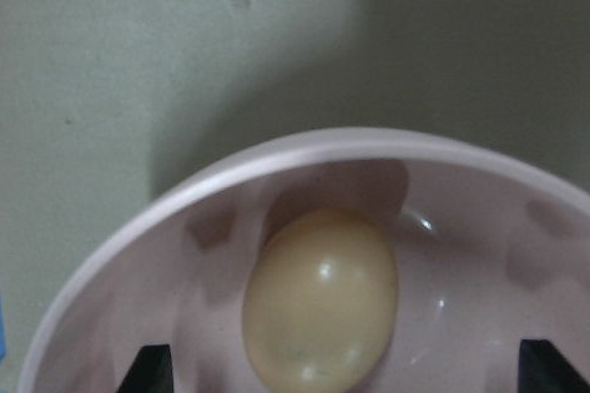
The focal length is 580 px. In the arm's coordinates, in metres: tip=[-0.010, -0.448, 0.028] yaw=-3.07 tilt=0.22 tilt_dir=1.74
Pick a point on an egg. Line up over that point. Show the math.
Egg: at (321, 306)
Spot straight below the gripper: (341, 358)
Error right in the image ≈ -0.005 m
Error up in the image ≈ 0.015 m
Image right, in the arm's axes = (cos(yaw), sin(yaw)) = (cos(-3.07), sin(-3.07)) = (-0.997, -0.072)
Image up, in the arm's axes = (-sin(yaw), cos(yaw)) = (0.072, -0.997)
Move = error right × image right + error up × image up = -0.005 × (-0.997, -0.072) + 0.015 × (0.072, -0.997) = (0.006, -0.015) m
New position = tip + move = (-0.010, -0.448) + (0.006, -0.015) = (-0.004, -0.463) m
Length of the move = √(0.006² + (-0.015)²) = 0.016 m
Lined up already (within 0.02 m)? 0.016 < 0.02, so yes
